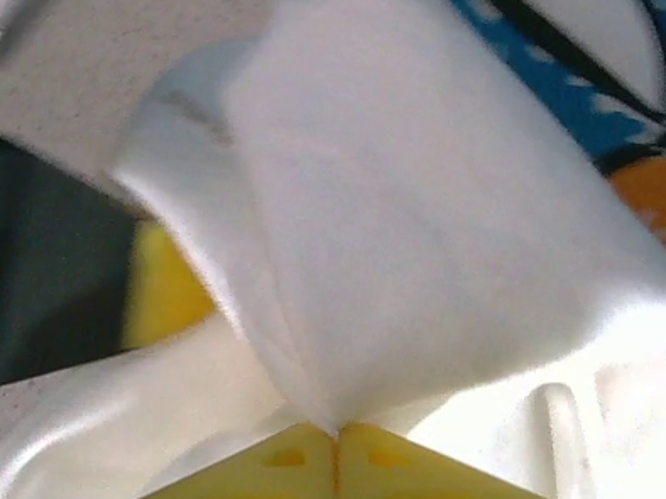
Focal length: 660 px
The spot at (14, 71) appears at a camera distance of 0.485m.
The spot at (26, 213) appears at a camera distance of 0.162m.
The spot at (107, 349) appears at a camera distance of 0.170m.
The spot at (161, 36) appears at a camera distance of 0.415m.
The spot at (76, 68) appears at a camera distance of 0.447m.
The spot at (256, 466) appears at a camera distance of 0.079m.
